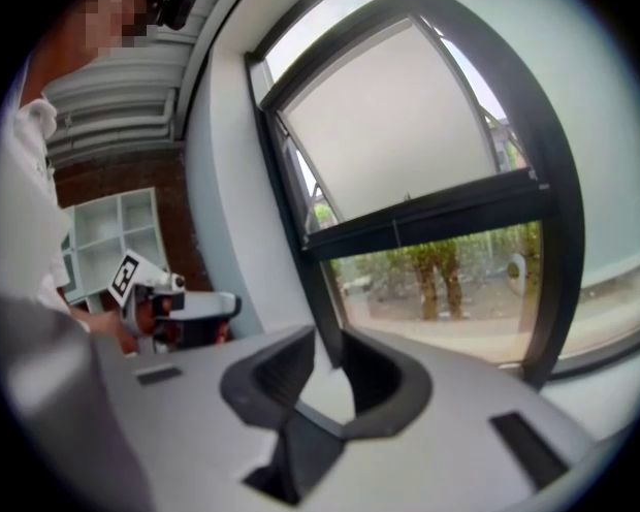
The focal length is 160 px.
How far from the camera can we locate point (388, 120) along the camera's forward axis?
1.591 ft

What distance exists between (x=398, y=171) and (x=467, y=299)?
2.221 ft

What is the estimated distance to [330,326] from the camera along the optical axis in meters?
0.78

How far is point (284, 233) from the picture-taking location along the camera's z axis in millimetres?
706

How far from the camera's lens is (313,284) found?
2.414ft

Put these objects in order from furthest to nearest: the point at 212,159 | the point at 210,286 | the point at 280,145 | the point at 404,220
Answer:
the point at 210,286 > the point at 280,145 > the point at 212,159 > the point at 404,220

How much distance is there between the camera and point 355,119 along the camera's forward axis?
54.5 cm

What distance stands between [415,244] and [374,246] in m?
0.13

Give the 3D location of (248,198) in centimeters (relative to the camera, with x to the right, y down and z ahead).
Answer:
(-29.9, -23.6, 59.1)

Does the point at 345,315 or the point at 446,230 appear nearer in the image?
the point at 446,230

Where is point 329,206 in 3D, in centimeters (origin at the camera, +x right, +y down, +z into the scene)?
(5.5, -27.7, 84.9)

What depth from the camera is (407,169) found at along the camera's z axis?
568 millimetres

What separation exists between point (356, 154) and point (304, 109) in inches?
14.77

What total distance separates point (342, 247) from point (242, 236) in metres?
0.38

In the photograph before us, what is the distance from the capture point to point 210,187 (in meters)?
0.57

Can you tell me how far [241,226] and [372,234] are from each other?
48.0 centimetres

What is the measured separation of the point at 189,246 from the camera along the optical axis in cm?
127.0

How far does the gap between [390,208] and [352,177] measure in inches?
15.92

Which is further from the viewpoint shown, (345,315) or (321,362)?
(345,315)

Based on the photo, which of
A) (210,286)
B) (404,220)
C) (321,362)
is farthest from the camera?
(210,286)

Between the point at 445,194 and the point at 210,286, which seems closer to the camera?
the point at 445,194

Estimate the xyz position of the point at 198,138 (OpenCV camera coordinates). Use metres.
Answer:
(-0.707, -0.667, 0.630)

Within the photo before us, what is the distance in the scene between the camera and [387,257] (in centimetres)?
76.9
